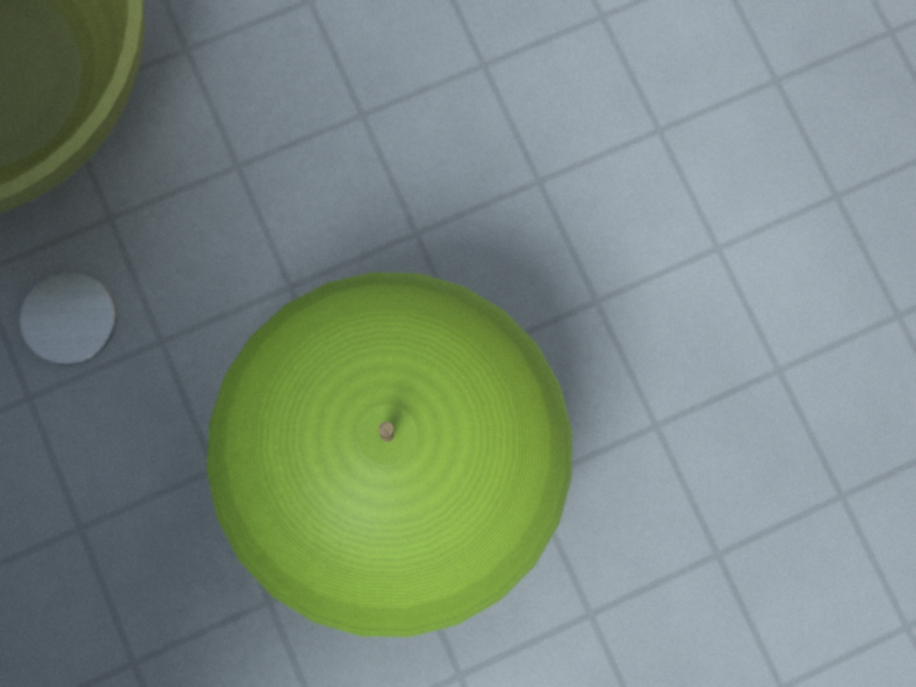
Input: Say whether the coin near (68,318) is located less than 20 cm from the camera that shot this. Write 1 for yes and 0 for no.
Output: 0
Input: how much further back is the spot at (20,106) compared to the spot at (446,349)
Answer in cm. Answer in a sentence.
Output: Compared with the spot at (446,349), the spot at (20,106) is farther from the lens by 6.9 cm.
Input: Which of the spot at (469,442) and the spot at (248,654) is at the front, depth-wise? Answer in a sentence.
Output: In this photo, of the spot at (469,442) and the spot at (248,654), the one closer to the camera is the spot at (469,442).
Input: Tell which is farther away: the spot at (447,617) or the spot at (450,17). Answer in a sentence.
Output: For the spot at (447,617) versus the spot at (450,17), the deeper object is the spot at (450,17).
